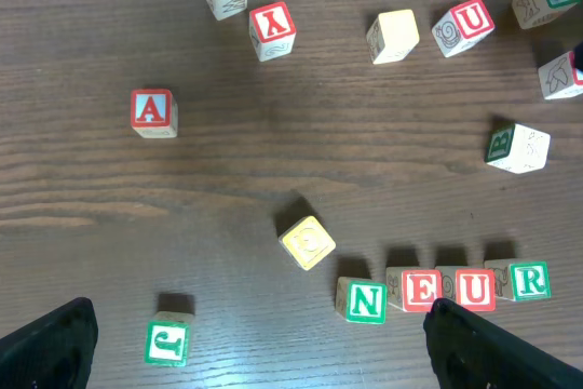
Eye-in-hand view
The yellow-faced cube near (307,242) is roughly 31 millimeters across.
